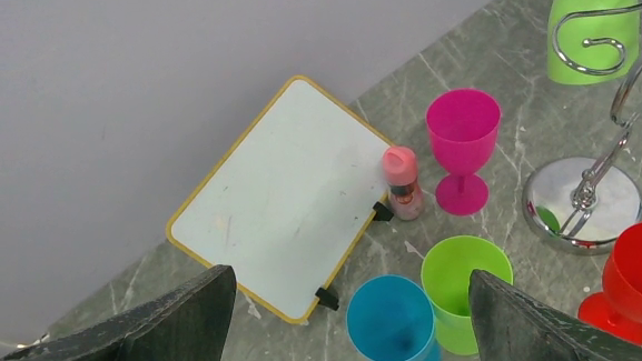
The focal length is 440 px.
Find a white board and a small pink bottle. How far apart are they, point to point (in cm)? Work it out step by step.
White board: pixel (280, 212), depth ≈ 58.0 cm
Small pink bottle: pixel (398, 159), depth ≈ 52.6 cm
Gap in the image plane ≈ 16.4 cm
Depth gap = 58.0 − 52.6 = 5.4 cm
Distance = √(gap in the image plane² + depth gap²) = √(16.4² + 5.4²) = 17.3 cm
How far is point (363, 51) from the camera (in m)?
0.714
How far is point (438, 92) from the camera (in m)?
0.742
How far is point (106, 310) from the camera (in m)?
0.663
